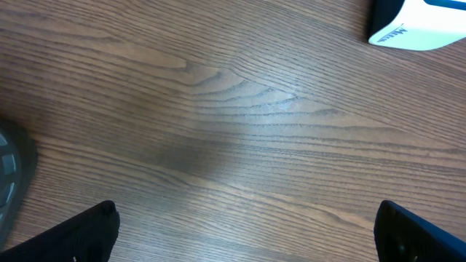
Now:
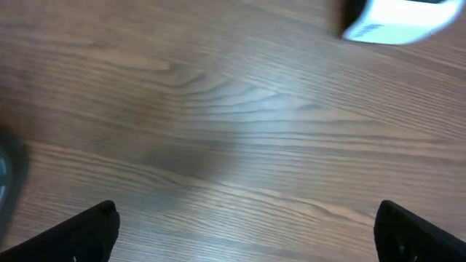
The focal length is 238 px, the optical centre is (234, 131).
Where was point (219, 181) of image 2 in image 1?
[229, 183]
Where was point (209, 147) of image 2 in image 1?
[222, 148]
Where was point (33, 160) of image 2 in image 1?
[42, 155]
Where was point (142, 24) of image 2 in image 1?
[159, 19]
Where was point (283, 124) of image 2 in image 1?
[299, 128]
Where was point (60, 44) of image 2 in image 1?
[74, 37]
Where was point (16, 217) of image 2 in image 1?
[23, 213]
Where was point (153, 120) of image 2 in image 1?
[166, 119]
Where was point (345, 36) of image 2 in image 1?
[368, 40]
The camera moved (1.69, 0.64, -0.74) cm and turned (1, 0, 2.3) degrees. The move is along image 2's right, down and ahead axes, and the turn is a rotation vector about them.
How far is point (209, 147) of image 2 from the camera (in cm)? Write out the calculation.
Same point in image 1: (222, 148)
Lens distortion: small
With the camera's turn undone = (222, 148) rotated by (-1, 0, -2.3) degrees = (223, 153)
Disparity in x = 223 - 209 = 14 px
Pixels from centre = 223 - 234 = -11 px
Depth = (focal length * move right - pixels from centre * move ahead) / disparity = (238 * 1.69 - (-11) * (-0.74)) / 14 = (402.22 - 8.14) / 14 = 394.08 / 14 = 28.1 cm
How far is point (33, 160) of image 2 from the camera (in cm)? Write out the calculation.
Same point in image 1: (42, 155)
Lens distortion: small
With the camera's turn undone = (42, 155) rotated by (-1, 0, -2.3) degrees = (43, 167)
Disparity in x = 43 - 33 = 10 px
Pixels from centre = 43 - 234 = -191 px
Depth = (focal length * move right - pixels from centre * move ahead) / disparity = (238 * 1.69 - (-191) * (-0.74)) / 10 = (402.22 - 141.34) / 10 = 260.88 / 10 = 26.1 cm
